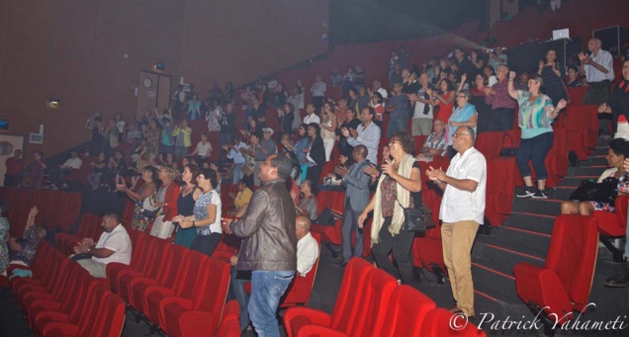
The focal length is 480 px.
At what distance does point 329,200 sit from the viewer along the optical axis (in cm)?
611

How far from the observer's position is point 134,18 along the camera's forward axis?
45.9ft

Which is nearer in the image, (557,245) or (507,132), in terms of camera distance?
(557,245)

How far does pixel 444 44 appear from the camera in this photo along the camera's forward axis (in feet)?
37.0

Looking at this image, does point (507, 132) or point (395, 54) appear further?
point (395, 54)

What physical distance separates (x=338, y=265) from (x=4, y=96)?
435 inches

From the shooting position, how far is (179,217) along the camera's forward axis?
13.5 feet

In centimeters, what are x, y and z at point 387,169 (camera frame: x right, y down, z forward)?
(48, 1, 316)

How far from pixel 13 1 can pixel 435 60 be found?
1067 cm

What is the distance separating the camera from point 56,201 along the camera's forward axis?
27.1ft

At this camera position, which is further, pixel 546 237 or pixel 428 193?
pixel 428 193

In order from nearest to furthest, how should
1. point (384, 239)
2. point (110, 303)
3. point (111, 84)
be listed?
point (110, 303)
point (384, 239)
point (111, 84)

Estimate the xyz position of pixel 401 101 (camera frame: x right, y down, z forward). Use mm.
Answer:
(1222, -949, 6754)

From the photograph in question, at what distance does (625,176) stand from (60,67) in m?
13.2

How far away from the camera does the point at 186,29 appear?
14906 millimetres

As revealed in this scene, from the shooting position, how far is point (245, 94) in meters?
11.4

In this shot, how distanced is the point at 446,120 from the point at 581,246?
3.28 meters

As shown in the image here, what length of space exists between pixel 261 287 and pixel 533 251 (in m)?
2.31

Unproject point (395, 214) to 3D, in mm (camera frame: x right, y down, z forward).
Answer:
(575, 332, 3414)

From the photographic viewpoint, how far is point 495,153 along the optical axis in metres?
5.16

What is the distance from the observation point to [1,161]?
1181 centimetres

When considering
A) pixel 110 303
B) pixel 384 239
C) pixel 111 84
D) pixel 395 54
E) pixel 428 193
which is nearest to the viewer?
pixel 110 303

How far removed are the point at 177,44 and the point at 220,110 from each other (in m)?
5.59
